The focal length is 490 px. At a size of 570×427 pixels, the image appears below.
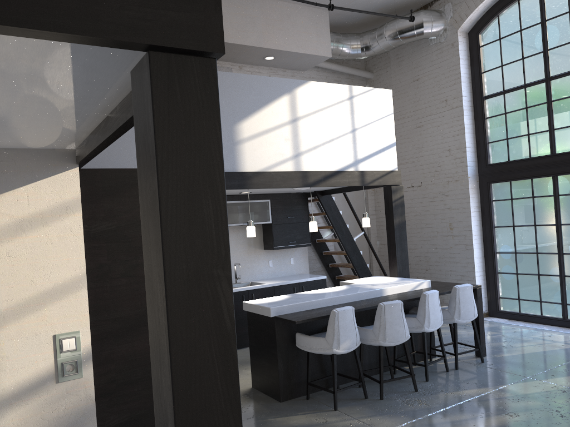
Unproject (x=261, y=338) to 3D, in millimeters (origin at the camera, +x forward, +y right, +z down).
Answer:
(5220, -250, 1241)

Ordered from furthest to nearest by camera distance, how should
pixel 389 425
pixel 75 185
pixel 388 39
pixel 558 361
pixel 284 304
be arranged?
pixel 388 39, pixel 558 361, pixel 284 304, pixel 389 425, pixel 75 185

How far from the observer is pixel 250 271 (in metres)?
8.08

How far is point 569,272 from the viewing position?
7084 mm

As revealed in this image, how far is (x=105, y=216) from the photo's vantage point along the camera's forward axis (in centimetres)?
285

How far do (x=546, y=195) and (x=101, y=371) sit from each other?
6762mm

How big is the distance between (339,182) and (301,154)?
0.62m

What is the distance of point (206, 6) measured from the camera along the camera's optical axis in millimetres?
1124

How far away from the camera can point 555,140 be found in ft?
23.4

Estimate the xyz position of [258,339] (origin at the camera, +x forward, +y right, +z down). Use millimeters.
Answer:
(5287, -289, 1269)

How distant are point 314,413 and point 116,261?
264cm

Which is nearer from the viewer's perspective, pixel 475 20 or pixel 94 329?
pixel 94 329

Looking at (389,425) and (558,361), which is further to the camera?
(558,361)

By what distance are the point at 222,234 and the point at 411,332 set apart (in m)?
4.64

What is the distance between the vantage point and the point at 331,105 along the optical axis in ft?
20.2

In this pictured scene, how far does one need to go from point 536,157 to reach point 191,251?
7.45 metres

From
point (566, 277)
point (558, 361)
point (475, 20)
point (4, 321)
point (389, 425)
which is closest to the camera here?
point (4, 321)

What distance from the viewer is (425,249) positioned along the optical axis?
8957 mm

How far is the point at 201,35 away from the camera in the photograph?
1.12 m

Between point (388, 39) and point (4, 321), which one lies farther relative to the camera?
point (388, 39)

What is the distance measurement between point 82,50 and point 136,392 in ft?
7.23

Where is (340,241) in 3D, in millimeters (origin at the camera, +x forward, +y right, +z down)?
(8386, 941, 339)

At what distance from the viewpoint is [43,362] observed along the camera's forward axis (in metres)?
2.59
